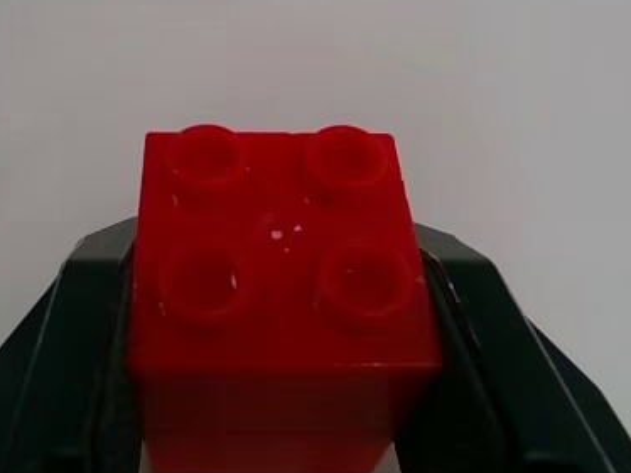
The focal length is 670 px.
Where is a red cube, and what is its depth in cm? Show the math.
Location: (284, 345)
Edges: (134, 300), (427, 300)
Span in the image = 427 - 134 = 293 px
Real span ≈ 3.1 cm
Depth = focal length × real span / span in the image = 670 × 3.1 / 293 = 7.1 cm
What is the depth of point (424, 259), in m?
0.077
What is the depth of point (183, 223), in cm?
7.6
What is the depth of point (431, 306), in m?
0.071
